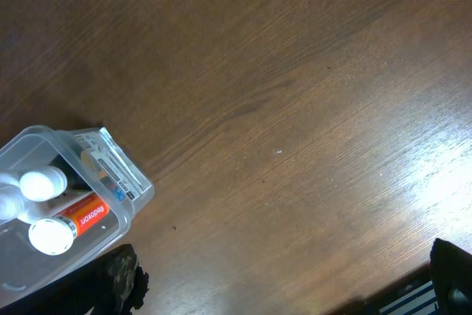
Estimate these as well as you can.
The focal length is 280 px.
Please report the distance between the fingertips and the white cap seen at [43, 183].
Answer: 10.3 inches.
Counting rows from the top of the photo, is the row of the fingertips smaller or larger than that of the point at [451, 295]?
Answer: Smaller.
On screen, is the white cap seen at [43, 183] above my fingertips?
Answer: Yes.
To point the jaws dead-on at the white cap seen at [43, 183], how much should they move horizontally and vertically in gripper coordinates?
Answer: Left by 8.2 inches; down by 2.2 inches.
